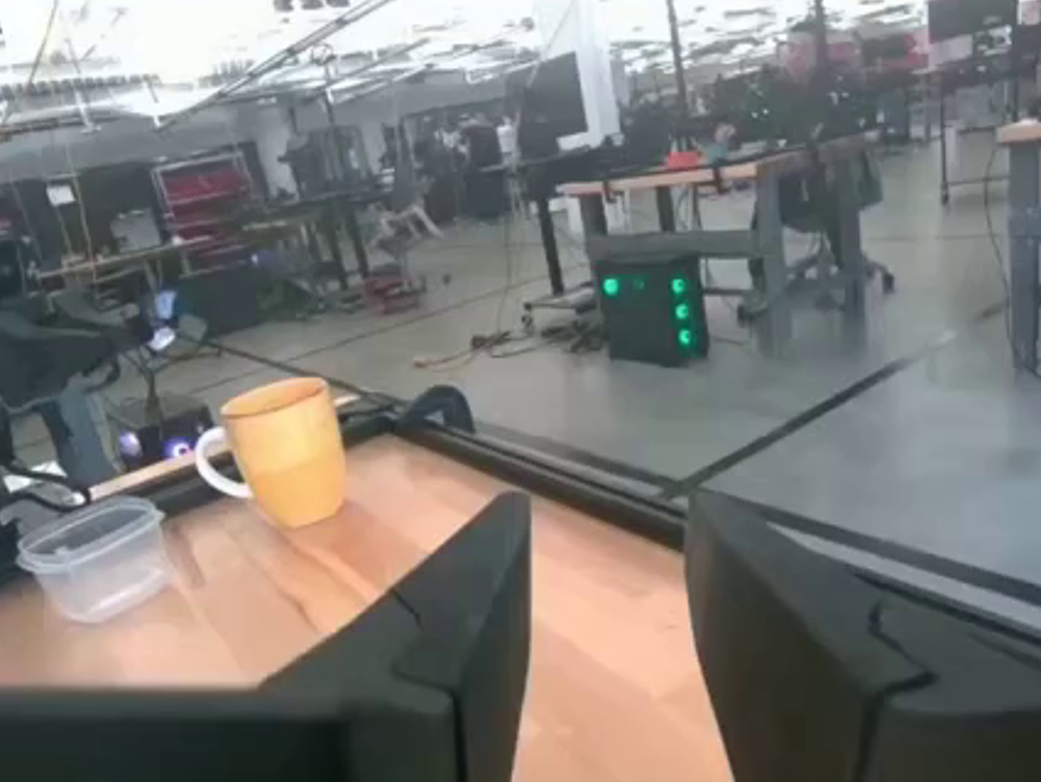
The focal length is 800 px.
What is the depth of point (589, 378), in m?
3.797
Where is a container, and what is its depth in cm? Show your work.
Location: (94, 555)
Edge pixels: (78, 513), (126, 610)
Size in pixels = √((126 - 78)² + (610 - 513)²) = 108 px
Real size ≈ 7.9 cm
Depth = focal length × real size / size in pixels = 800 × 7.9 / 108 = 58.5 cm
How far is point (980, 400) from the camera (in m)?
2.776
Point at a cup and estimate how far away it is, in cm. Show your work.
Location: (290, 449)
Edge pixels: (257, 389), (285, 528)
Size in pixels = √((285 - 257)² + (528 - 389)²) = 142 px
Real size ≈ 11.4 cm
Depth = focal length × real size / size in pixels = 800 × 11.4 / 142 = 64.2 cm
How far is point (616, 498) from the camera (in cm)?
54.7
